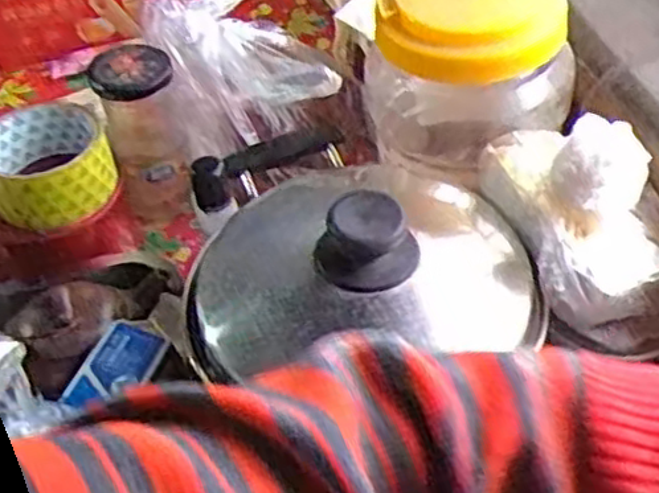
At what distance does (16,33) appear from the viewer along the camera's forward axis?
2.996ft

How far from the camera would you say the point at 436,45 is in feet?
1.744

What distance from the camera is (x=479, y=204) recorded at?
22.21 inches

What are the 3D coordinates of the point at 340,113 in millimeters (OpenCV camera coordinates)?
(10, -116, 760)

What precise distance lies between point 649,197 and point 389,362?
29.0cm

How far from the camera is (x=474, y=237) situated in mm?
548

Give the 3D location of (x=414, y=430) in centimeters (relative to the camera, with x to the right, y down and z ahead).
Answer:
(2.8, 6.0, 28.5)

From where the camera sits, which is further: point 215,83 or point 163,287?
point 215,83

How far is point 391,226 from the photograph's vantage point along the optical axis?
0.467m

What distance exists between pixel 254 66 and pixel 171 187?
0.116m

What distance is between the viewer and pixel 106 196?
63.0cm

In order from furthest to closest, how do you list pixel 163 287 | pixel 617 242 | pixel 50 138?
1. pixel 50 138
2. pixel 163 287
3. pixel 617 242

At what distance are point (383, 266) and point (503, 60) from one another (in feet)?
0.483

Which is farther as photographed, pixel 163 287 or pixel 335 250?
pixel 163 287

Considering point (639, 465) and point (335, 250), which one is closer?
point (639, 465)

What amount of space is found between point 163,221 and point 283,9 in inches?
11.81

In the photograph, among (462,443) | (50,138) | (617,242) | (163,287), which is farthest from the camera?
(50,138)

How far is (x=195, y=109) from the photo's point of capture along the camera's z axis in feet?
2.318

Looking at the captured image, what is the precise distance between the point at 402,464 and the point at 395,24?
0.343 meters

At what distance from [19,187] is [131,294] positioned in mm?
107

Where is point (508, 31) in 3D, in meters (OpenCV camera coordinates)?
(0.107, -0.129, 0.515)

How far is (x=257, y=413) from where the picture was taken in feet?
0.902

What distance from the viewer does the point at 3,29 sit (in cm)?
91.5
